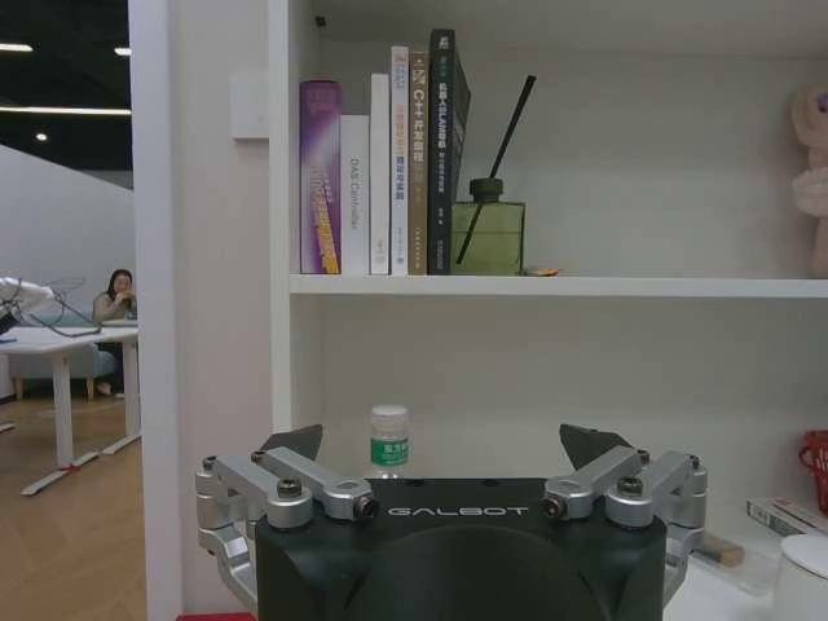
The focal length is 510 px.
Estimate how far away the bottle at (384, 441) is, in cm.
53.7
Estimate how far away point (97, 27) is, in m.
5.115
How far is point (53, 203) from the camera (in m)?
4.353
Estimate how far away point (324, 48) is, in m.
0.694
